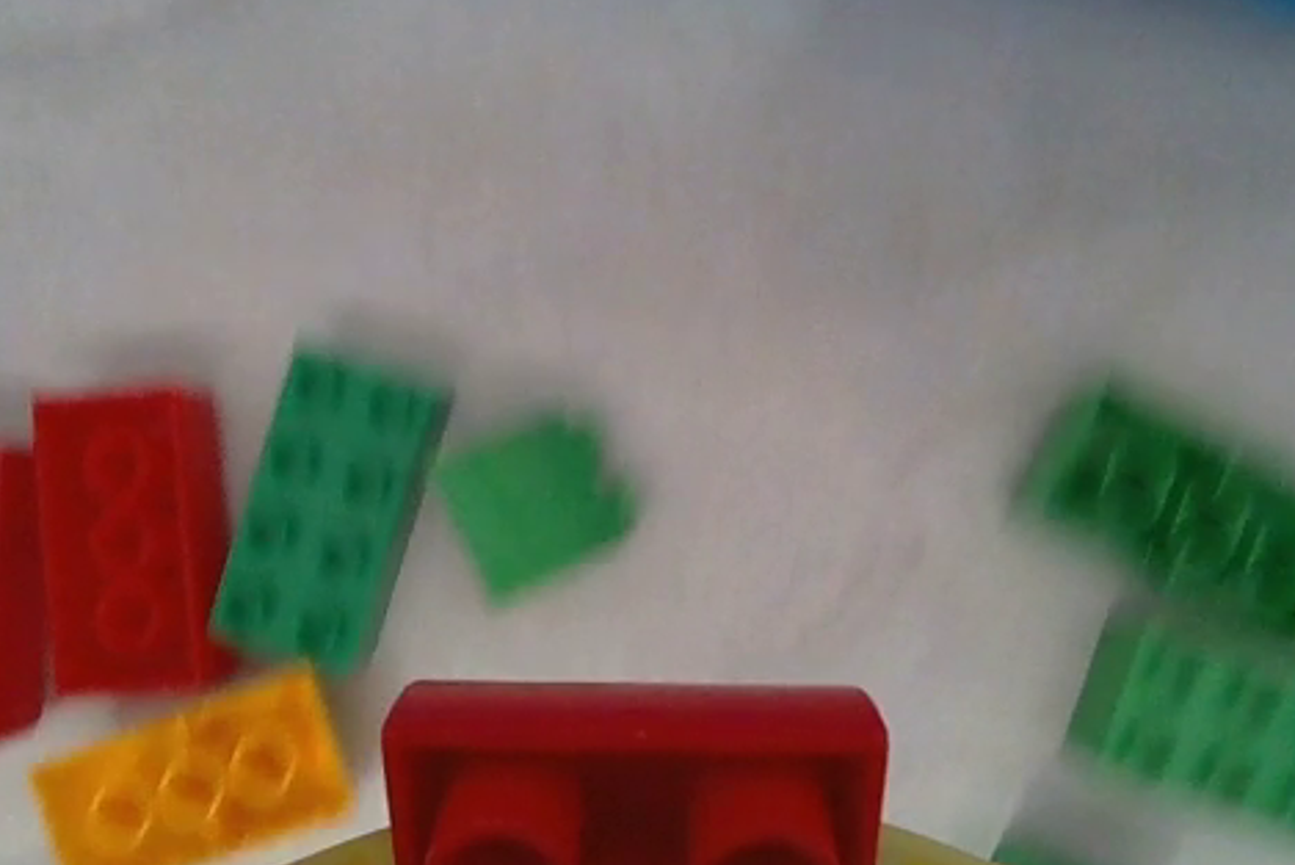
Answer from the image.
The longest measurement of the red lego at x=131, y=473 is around 6.3 centimeters.
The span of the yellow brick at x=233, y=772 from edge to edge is 3.1 centimeters.
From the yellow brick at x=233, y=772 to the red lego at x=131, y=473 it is 6.6 centimeters.
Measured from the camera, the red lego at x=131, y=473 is 22.8 centimeters away.
